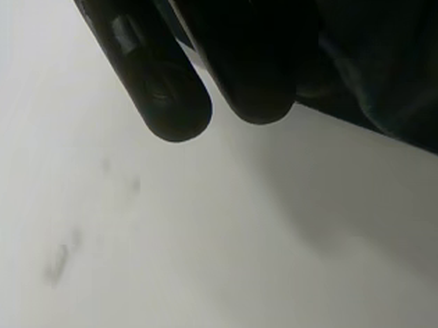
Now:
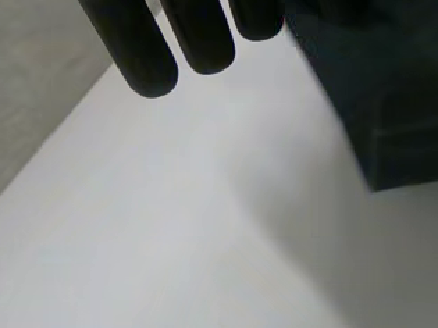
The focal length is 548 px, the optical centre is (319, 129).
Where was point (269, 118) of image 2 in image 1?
out of view
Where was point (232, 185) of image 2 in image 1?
out of view
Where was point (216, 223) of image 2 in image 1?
out of view
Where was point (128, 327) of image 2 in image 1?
out of view
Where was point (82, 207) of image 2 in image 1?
out of view
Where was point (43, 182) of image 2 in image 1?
out of view
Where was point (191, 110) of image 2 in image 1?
out of view
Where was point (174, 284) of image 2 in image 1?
out of view
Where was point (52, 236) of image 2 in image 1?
out of view
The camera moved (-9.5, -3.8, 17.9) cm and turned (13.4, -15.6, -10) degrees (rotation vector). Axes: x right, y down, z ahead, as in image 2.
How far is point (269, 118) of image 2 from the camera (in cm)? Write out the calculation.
In image 1: out of view, so can't triangulate
Depth ≈ 27.8 cm
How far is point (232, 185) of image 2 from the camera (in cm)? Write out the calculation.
In image 1: out of view, so can't triangulate
Depth ≈ 26.0 cm
